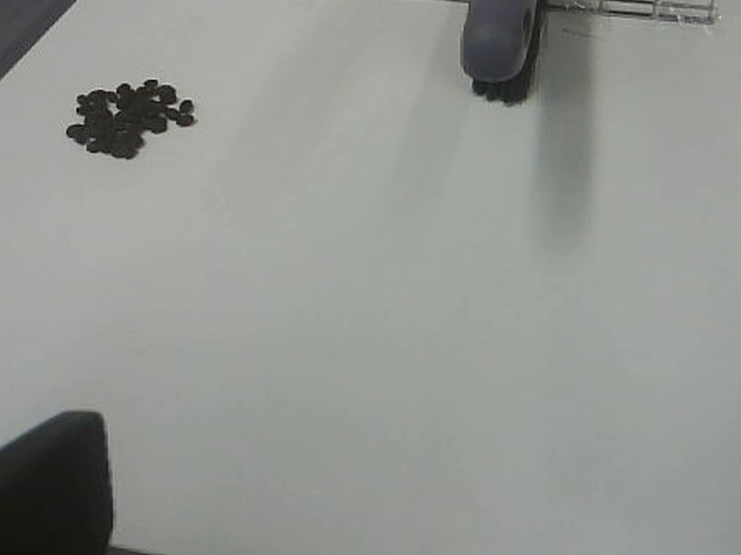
Input: Sideways move to line up with the brush handle near (499, 24), please. Round it.
Output: 3 centimeters to the right
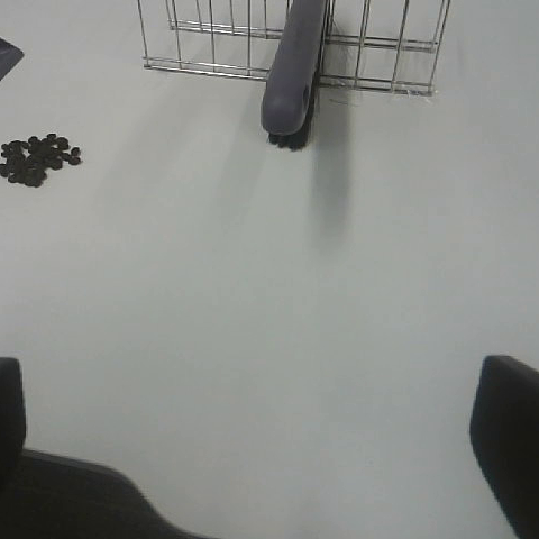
Input: Sideways move to line up with the brush handle near (286, 98), please. Round it.
Output: 3 centimeters to the right
